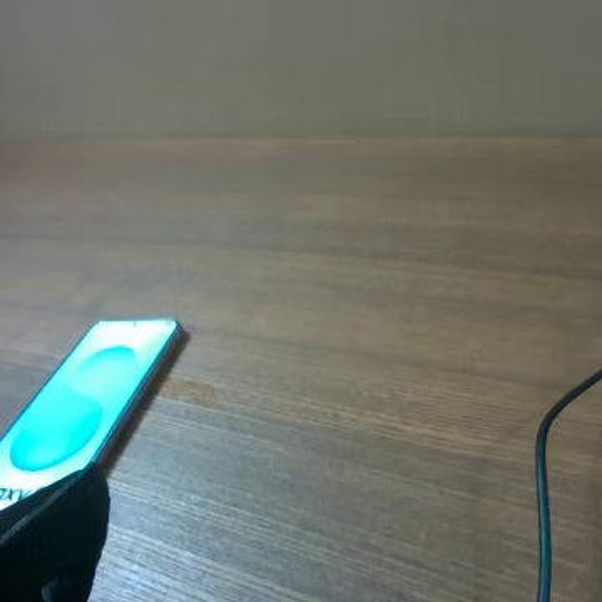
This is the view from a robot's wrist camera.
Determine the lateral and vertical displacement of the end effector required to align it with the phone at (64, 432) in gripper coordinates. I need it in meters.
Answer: 0.168 m to the left / 0.117 m down.
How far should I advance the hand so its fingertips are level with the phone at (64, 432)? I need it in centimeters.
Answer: Roughly 16.5 cm.
